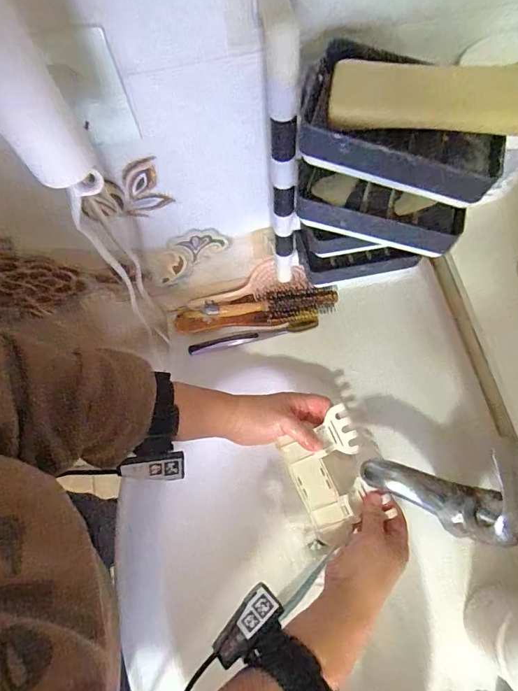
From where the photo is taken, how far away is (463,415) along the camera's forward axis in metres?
0.48

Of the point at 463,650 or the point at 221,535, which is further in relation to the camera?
the point at 221,535

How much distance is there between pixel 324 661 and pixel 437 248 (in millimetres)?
340

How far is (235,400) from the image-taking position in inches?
17.82

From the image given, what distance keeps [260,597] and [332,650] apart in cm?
7.1

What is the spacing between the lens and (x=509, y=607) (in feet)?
1.25

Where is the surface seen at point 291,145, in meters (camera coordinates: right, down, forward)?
(0.024, -0.142, 0.297)

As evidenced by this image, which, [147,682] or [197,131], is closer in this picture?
[197,131]

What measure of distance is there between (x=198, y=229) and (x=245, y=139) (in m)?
0.12

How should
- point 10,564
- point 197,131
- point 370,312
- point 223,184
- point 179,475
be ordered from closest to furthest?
1. point 10,564
2. point 197,131
3. point 223,184
4. point 179,475
5. point 370,312

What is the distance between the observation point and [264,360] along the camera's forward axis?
55.4cm

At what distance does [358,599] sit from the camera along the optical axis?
35.4cm

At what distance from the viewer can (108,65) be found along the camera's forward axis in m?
0.27

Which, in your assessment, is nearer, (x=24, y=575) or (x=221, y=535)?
(x=24, y=575)

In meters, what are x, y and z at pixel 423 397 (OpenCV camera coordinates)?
(0.204, 0.065, 0.507)

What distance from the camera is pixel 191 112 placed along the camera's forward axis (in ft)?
1.01

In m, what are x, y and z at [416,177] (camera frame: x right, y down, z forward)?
(0.096, -0.101, 0.252)

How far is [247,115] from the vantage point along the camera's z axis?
1.045ft

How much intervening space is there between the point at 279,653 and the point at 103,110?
44.3 cm

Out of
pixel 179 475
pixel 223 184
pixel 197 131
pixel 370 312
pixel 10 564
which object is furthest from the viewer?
pixel 370 312

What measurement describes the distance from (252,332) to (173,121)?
0.971 ft

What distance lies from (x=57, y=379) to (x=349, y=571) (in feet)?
1.02

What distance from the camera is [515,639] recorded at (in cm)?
35.6
